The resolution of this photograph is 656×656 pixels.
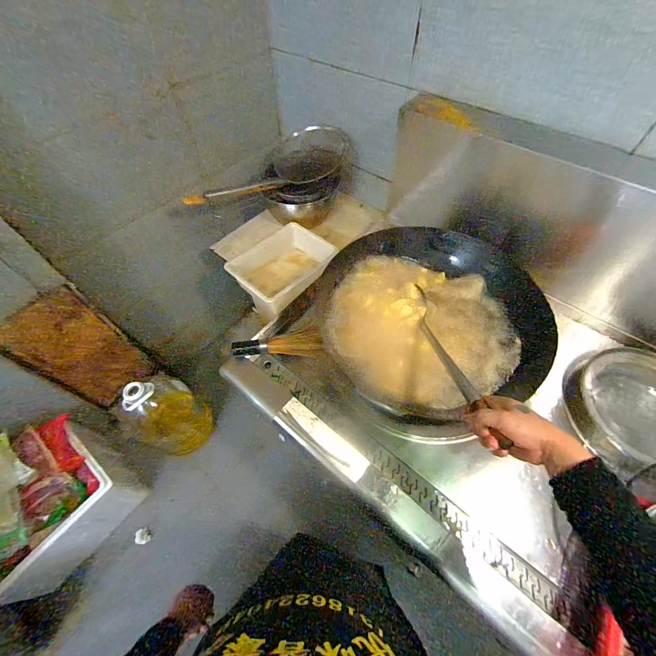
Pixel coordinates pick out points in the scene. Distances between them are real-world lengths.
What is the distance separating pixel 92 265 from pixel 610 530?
1.428 meters

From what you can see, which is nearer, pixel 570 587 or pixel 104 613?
pixel 570 587

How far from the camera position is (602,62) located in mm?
676

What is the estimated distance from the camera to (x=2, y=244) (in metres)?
0.772

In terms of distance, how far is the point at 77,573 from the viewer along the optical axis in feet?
4.070

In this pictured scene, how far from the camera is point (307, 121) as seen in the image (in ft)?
3.883

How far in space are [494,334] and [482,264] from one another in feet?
0.616

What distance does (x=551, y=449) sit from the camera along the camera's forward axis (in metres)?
0.403

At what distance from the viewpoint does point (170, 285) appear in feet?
4.478

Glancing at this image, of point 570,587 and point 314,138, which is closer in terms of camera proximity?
point 570,587

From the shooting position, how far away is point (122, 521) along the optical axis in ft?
4.471

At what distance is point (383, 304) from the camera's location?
764mm

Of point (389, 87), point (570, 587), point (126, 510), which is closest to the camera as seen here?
point (570, 587)

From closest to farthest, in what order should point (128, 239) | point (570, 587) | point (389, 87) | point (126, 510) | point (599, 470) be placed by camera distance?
point (599, 470)
point (570, 587)
point (389, 87)
point (128, 239)
point (126, 510)

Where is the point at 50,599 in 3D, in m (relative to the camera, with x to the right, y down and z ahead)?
(-1.034, 1.011, 1.176)

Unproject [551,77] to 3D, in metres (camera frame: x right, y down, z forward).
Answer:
(0.532, -0.596, 0.750)

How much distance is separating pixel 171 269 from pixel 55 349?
0.492 metres

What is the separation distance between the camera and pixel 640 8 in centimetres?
59.9

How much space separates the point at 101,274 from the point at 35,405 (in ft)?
1.724

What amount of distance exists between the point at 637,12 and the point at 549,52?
0.154 meters

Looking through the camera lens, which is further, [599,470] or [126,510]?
[126,510]

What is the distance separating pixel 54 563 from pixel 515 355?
1713 millimetres

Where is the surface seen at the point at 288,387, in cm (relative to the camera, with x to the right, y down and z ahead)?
(-11.0, 16.5, 87.9)
